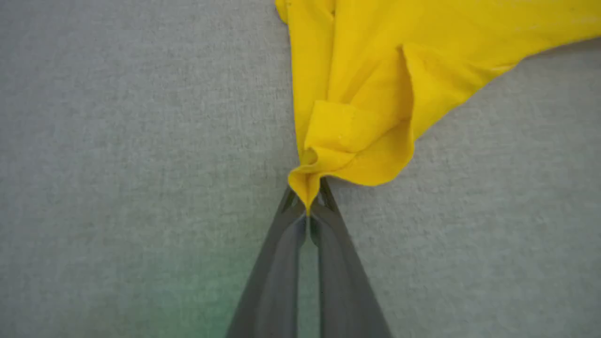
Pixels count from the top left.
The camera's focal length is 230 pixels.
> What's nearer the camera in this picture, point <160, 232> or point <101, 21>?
point <160, 232>
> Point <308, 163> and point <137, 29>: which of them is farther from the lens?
point <137, 29>
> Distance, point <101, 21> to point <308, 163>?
about 16.4 cm
